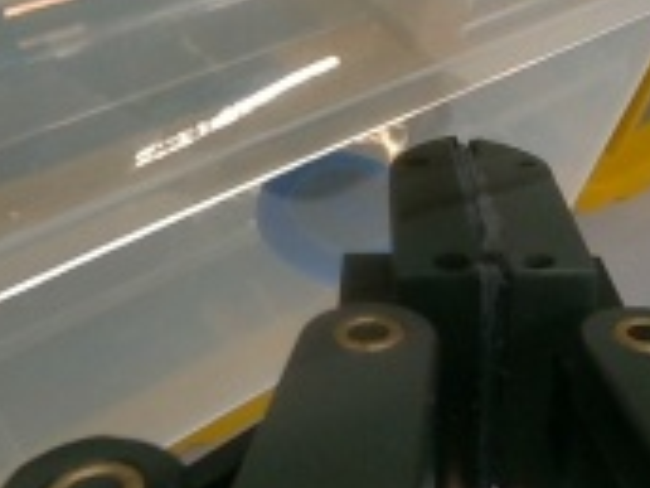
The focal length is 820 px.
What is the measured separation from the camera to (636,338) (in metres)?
0.081

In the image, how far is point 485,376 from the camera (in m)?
0.094

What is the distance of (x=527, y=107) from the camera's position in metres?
0.222

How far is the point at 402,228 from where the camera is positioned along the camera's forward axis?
0.342 feet

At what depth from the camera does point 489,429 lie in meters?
0.096

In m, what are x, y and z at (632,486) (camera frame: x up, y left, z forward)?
(-0.021, -0.027, 0.067)

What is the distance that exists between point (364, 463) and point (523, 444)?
3.8 centimetres

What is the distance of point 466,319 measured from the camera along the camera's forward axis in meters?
0.093

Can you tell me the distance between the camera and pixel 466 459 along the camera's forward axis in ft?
0.317

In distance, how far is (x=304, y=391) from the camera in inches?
2.93

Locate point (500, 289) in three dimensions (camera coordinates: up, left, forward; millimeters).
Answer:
(-5, -20, 93)

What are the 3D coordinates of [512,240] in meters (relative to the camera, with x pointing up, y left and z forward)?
(0.000, -0.023, 0.099)

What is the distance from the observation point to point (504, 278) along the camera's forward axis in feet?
0.304
